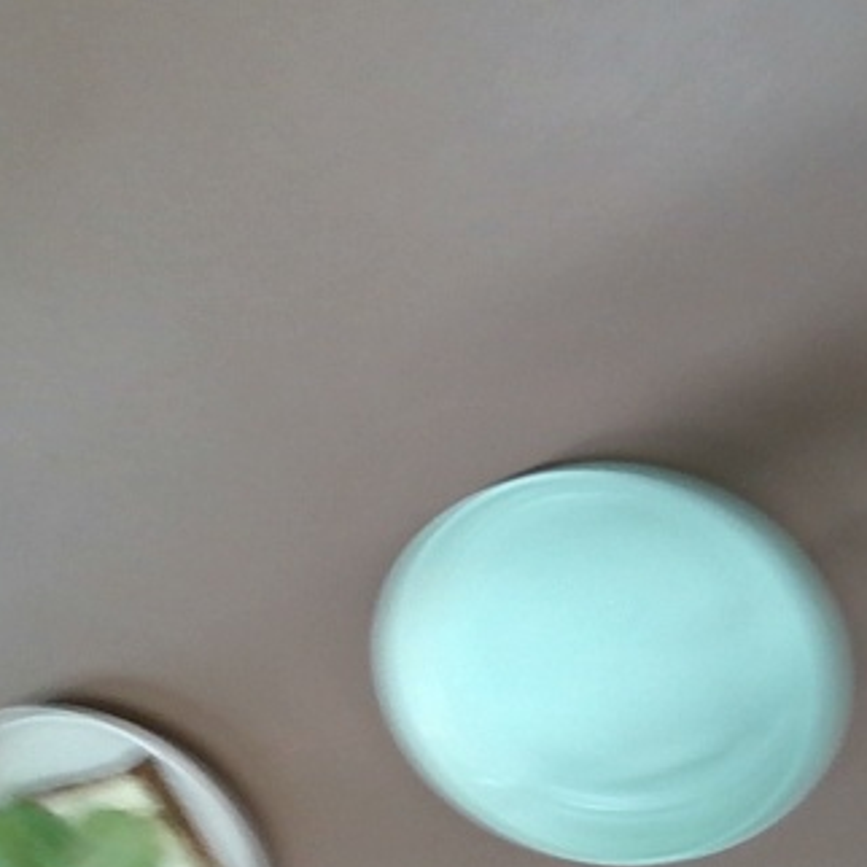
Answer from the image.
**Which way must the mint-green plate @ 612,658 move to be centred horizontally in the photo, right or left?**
left

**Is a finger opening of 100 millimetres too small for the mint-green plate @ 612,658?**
yes

